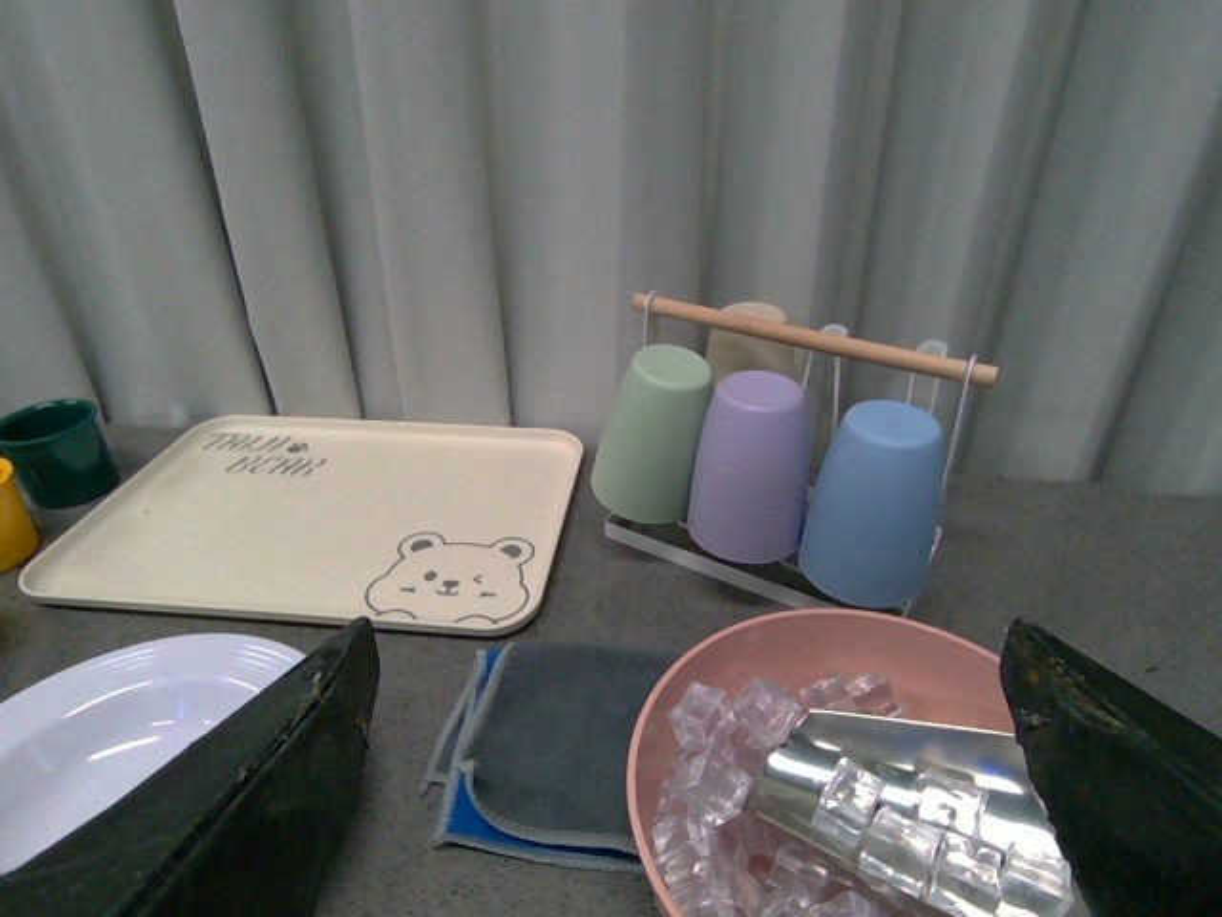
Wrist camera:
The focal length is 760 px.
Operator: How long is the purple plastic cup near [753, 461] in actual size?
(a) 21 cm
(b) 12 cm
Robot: b
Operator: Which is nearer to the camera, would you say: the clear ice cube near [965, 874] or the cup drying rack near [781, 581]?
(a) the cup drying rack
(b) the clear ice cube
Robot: b
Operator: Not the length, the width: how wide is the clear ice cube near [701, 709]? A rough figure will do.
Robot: 2 cm.
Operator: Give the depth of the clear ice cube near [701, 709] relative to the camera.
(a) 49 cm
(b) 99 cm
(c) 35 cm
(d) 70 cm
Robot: c
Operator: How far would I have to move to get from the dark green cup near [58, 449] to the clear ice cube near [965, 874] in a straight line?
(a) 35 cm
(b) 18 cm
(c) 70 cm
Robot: c
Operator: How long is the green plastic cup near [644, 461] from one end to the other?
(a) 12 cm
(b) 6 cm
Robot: a
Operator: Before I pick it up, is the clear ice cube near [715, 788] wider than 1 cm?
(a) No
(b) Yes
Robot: b
